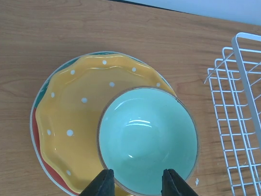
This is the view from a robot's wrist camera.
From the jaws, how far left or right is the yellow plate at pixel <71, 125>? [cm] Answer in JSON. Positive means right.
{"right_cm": -8.4}
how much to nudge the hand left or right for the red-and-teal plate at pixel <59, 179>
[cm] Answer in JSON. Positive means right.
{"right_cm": -8.7}
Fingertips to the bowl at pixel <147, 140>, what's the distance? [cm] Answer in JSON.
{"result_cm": 14.6}
